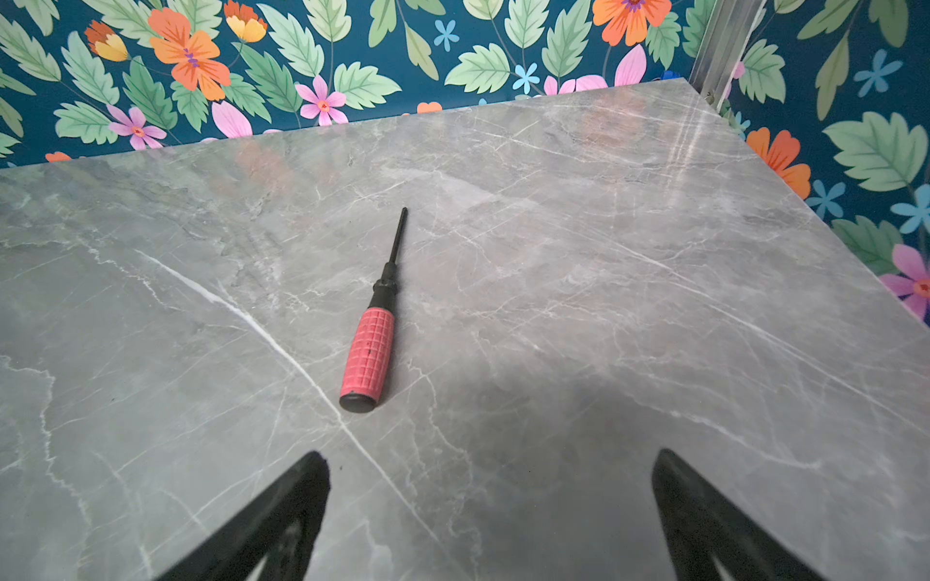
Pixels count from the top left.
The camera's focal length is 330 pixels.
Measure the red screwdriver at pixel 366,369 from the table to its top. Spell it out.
two centimetres
